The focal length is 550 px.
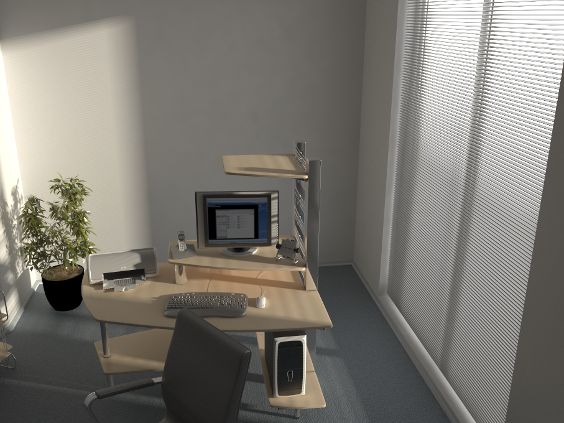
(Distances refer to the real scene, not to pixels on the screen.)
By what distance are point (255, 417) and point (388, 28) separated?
9.68ft

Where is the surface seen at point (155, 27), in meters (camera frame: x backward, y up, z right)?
(-4.54, 1.51, -1.04)

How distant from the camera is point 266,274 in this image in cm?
364

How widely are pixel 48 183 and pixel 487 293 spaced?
371cm

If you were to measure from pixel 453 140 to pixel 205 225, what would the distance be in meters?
1.62

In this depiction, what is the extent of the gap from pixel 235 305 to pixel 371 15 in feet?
9.14

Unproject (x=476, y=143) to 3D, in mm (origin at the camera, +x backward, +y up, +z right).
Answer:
(-3057, 381, 1090)

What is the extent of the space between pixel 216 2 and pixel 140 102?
105 centimetres

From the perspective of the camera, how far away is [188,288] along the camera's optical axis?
3.46 m

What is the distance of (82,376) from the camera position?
12.5 feet

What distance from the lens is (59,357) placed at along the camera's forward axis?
4021 millimetres

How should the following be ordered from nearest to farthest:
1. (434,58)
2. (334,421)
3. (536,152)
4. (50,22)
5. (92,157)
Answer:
(536,152) < (334,421) < (434,58) < (50,22) < (92,157)

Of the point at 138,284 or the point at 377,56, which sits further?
the point at 377,56

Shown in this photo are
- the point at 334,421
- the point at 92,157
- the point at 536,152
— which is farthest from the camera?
the point at 92,157

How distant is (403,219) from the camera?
4260 millimetres

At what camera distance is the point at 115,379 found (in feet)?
12.4

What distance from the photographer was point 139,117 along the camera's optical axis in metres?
4.76

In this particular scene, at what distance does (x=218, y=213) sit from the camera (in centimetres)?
345

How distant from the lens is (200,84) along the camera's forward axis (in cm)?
474

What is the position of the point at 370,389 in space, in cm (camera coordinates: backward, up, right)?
(-367, -118, 59)

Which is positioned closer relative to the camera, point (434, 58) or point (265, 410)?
point (265, 410)

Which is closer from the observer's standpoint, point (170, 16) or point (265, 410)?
point (265, 410)

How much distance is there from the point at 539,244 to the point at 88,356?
3.14 meters
